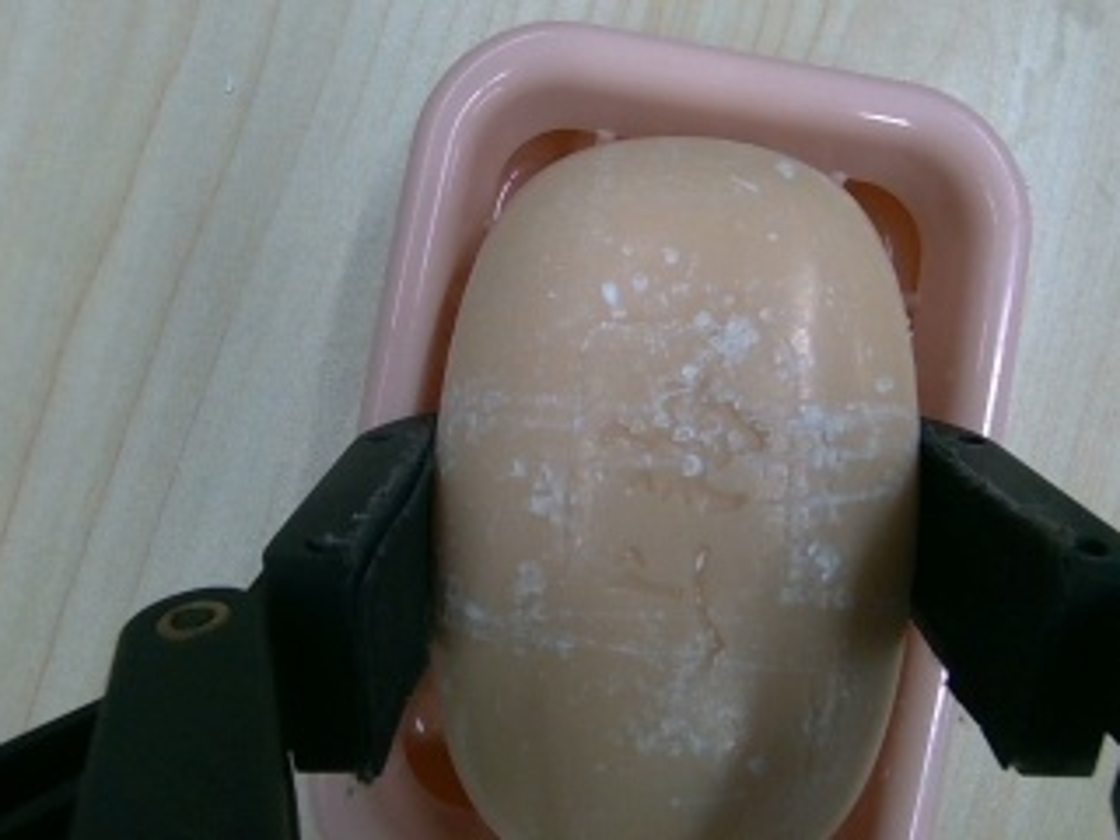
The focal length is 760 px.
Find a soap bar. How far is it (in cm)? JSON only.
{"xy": [677, 502], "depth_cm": 7.5}
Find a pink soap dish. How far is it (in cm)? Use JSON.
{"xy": [565, 85], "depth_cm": 10.5}
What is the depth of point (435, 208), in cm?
10.6
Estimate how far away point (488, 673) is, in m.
0.08
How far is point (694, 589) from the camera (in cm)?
7.4
